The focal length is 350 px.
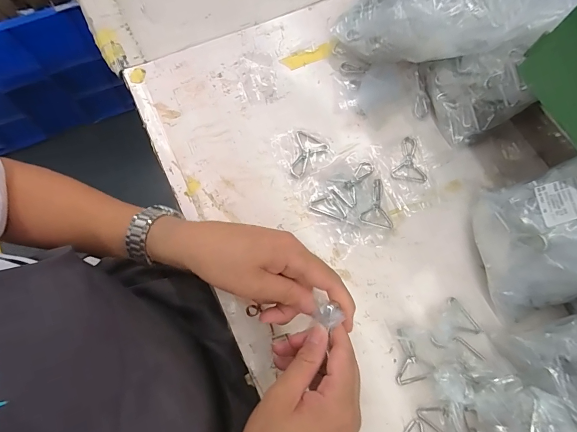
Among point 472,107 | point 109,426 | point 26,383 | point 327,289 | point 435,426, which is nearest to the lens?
point 26,383

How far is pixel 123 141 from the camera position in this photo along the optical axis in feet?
4.096

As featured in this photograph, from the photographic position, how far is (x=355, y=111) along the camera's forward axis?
481 millimetres

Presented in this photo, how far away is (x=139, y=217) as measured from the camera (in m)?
0.321

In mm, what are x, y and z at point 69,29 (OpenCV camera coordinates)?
(-597, -510, 935)

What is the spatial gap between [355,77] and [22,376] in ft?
1.592

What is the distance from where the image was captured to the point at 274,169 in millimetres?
451

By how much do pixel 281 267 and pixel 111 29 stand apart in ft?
1.493

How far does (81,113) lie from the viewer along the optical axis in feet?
3.993

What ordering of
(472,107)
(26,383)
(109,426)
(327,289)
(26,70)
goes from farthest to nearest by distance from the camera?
(26,70)
(472,107)
(327,289)
(109,426)
(26,383)

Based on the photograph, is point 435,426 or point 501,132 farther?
point 501,132

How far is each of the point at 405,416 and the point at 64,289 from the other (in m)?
0.350

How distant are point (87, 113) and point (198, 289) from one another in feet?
3.516

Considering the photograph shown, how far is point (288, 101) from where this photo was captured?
0.486 m

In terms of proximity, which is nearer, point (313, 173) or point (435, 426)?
point (435, 426)

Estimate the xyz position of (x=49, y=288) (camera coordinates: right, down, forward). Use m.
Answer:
(-0.160, 0.049, 0.228)

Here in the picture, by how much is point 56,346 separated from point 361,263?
1.032ft

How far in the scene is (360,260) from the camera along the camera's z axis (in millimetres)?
422

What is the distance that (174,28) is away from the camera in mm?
514

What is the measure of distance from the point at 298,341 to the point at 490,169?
0.354 m

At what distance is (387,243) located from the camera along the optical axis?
1.406ft

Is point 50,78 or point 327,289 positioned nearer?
point 327,289

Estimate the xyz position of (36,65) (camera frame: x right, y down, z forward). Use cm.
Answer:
(-73.4, -44.1, 99.6)
